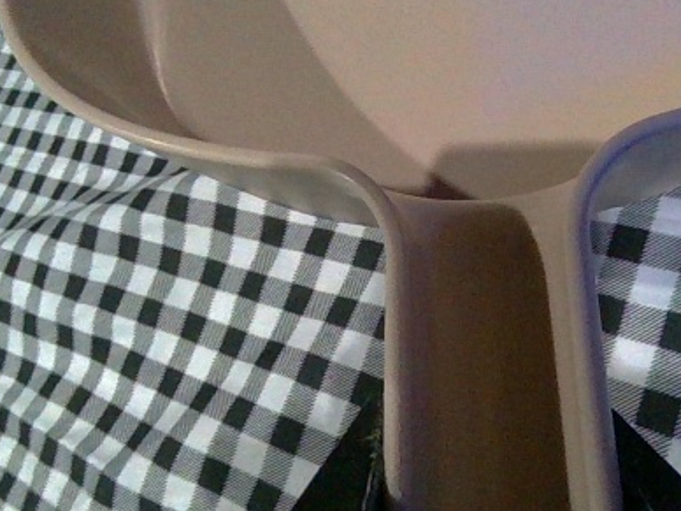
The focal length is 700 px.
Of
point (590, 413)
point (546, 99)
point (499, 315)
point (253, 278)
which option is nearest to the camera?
point (590, 413)

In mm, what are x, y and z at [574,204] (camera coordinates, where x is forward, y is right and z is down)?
(86, 30, -6)

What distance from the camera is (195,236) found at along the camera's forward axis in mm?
268

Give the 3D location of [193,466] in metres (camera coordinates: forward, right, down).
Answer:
(0.226, -0.046, 0.067)

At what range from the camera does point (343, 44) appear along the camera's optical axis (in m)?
0.188

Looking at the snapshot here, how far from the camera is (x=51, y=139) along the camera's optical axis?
1.167 ft

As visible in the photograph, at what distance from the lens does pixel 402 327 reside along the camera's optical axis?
9.3 cm

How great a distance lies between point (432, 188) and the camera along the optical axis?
0.546ft

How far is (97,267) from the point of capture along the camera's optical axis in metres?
0.288

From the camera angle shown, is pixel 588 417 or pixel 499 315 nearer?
pixel 588 417

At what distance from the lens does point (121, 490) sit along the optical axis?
238 mm

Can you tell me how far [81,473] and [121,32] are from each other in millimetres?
149

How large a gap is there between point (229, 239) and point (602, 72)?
14.9 cm

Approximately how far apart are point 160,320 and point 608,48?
0.181 m

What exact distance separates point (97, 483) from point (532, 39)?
19.9 centimetres

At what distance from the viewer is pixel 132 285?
277mm

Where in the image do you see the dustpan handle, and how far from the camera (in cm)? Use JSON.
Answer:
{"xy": [480, 422], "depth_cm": 9.3}

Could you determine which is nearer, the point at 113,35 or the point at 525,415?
the point at 525,415
